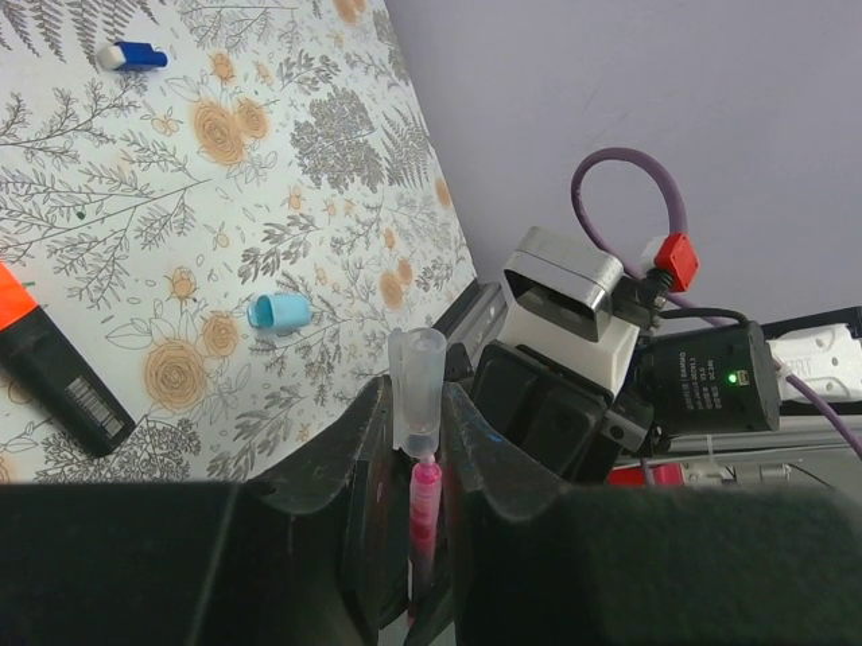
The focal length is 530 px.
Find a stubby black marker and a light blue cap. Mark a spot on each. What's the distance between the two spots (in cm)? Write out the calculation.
Stubby black marker: pixel (37, 355), depth ≈ 22.4 cm
Light blue cap: pixel (276, 312), depth ≈ 35.4 cm
Difference in the image plane ≈ 7.2 cm
Depth difference = 35.4 - 22.4 = 13.0 cm
Total distance = √(difference in the image plane² + depth difference²) = √(7.2² + 13.0²) = 14.9 cm
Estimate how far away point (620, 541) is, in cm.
3.2
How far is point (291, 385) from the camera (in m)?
0.38
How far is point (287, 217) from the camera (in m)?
0.41
